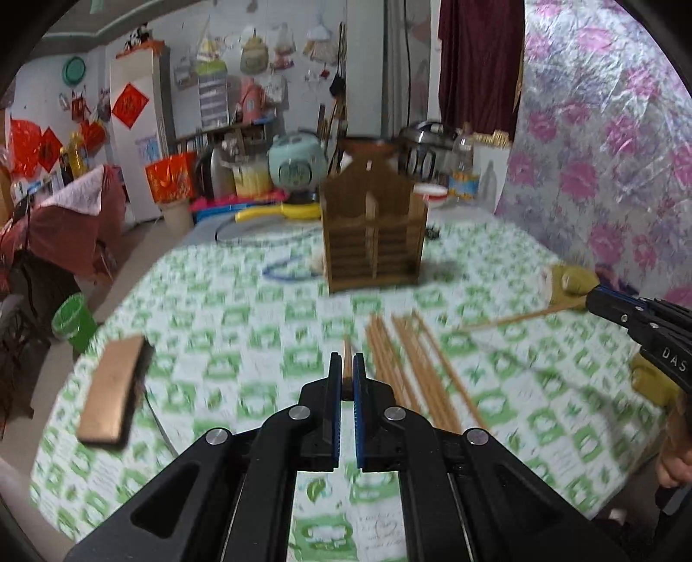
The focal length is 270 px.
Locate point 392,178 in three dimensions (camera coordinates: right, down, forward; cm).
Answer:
(6.8, -17.3, 36.8)

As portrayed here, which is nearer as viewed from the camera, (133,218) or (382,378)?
(382,378)

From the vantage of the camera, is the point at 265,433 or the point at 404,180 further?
the point at 404,180

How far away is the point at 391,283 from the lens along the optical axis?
409 millimetres

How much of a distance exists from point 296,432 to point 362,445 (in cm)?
2.0

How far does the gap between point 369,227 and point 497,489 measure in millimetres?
335

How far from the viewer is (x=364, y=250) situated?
370 mm

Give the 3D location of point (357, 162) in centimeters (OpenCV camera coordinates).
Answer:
(1.4, -18.9, 35.0)

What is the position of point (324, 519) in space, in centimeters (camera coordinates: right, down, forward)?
(-1.8, 17.2, 14.8)

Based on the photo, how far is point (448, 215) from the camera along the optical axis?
27.75 inches

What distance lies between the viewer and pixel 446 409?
231 mm

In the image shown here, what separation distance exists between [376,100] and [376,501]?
246.9cm

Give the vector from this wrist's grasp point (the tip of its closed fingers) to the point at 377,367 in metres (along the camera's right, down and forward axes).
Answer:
(0.033, 0.044, 0.150)

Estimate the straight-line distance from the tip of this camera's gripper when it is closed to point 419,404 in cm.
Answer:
15.1

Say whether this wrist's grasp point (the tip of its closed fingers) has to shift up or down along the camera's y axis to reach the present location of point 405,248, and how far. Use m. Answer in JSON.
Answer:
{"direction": "up", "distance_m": 0.102}

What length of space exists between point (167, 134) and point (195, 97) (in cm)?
42.7

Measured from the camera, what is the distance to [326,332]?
1.088 feet

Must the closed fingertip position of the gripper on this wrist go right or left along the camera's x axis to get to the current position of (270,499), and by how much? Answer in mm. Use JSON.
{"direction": "left", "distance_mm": 17}

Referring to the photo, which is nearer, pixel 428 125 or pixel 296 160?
pixel 296 160

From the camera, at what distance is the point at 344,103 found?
1.868 m

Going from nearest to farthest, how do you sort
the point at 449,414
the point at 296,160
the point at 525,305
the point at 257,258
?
the point at 449,414 → the point at 525,305 → the point at 257,258 → the point at 296,160

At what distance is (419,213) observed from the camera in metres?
0.357

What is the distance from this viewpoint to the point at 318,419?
79 millimetres

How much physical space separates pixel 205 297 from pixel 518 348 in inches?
18.53

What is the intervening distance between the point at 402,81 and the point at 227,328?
2448 mm

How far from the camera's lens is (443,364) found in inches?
11.04

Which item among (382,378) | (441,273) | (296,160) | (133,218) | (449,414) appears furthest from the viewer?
(133,218)
